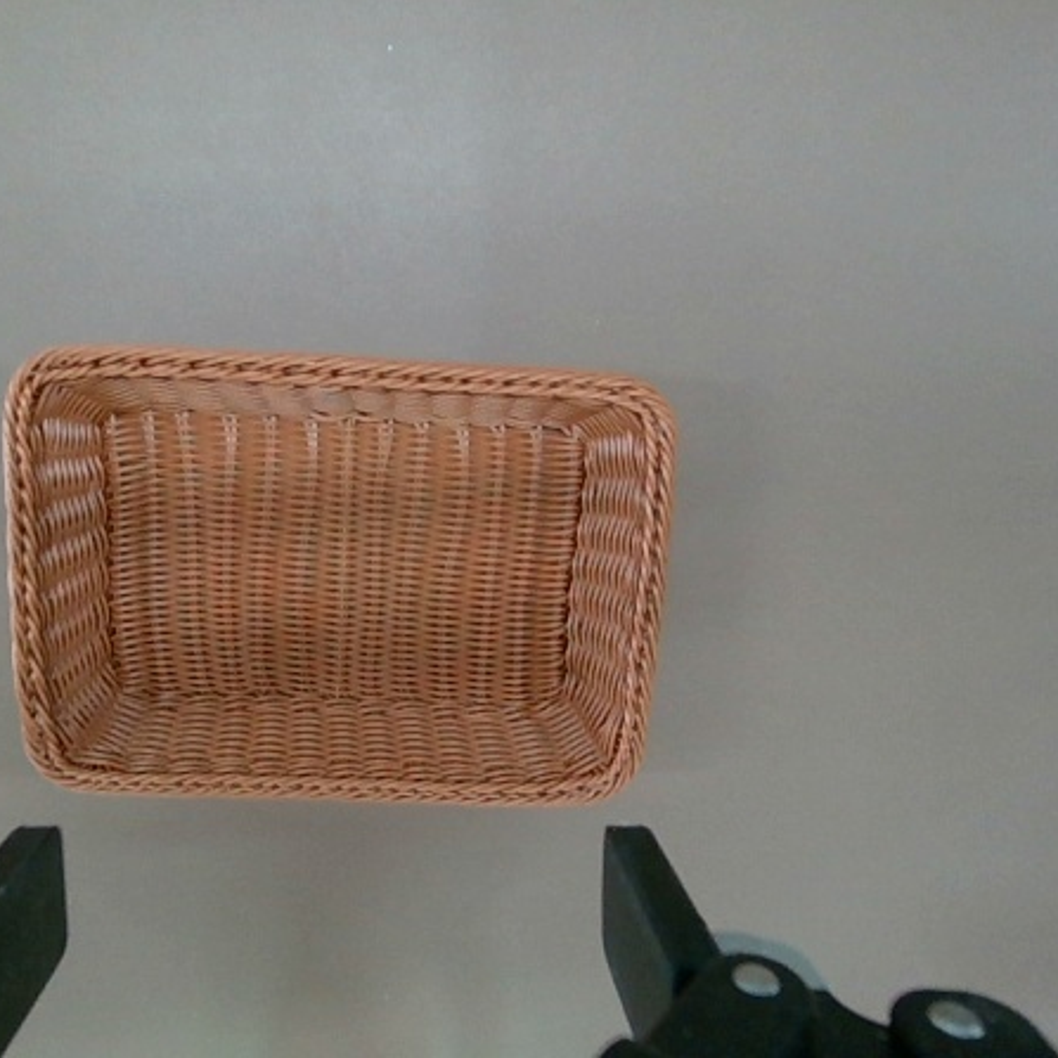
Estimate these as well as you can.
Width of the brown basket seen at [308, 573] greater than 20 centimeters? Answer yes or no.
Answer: Yes.
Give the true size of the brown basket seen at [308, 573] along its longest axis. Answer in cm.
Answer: 34.1
